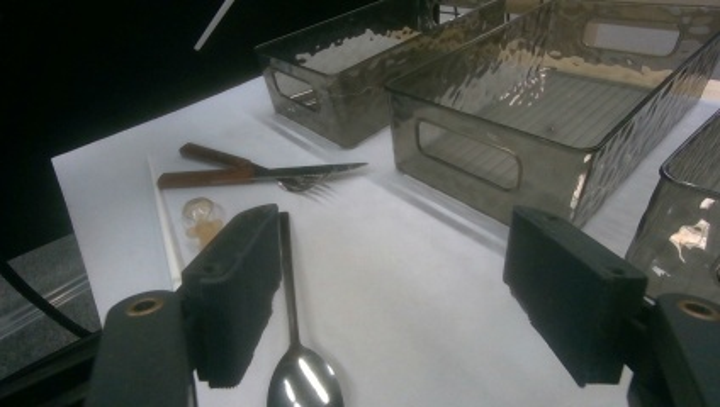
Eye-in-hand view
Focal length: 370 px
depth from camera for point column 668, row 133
Maybe 30.5 centimeters.
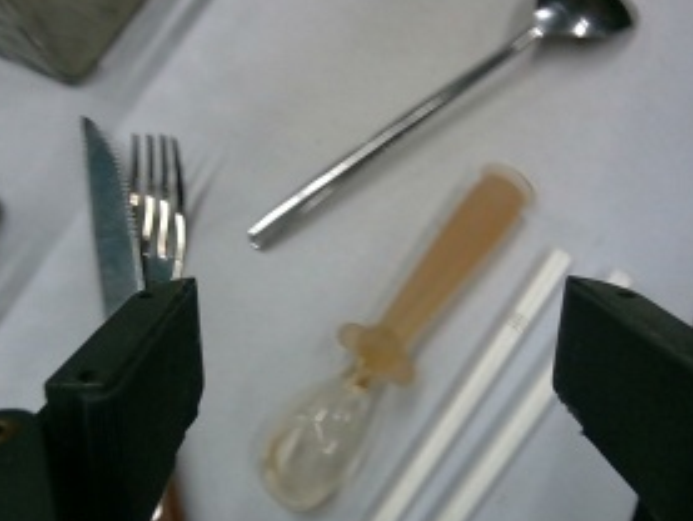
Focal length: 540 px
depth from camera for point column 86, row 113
Maybe 21.9 centimeters.
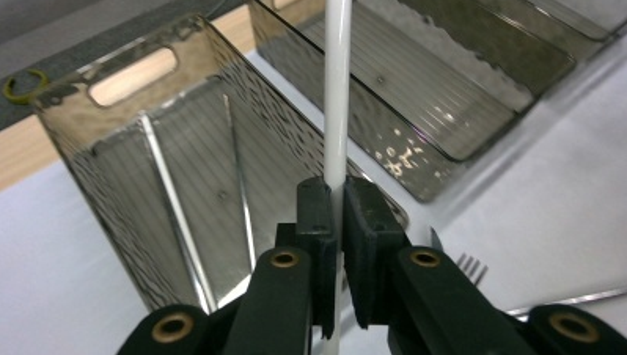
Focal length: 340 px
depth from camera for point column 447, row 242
Maybe 28.5 centimeters.
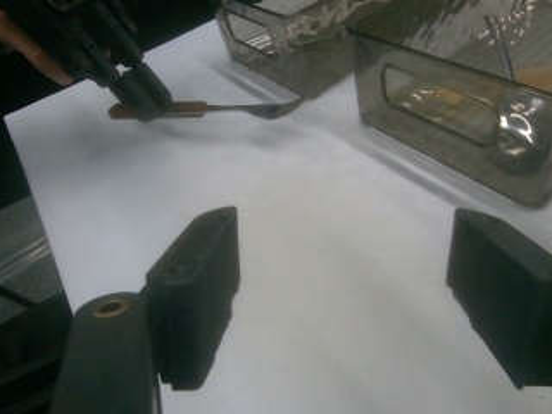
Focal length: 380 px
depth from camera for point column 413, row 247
Maybe 21.2 centimeters.
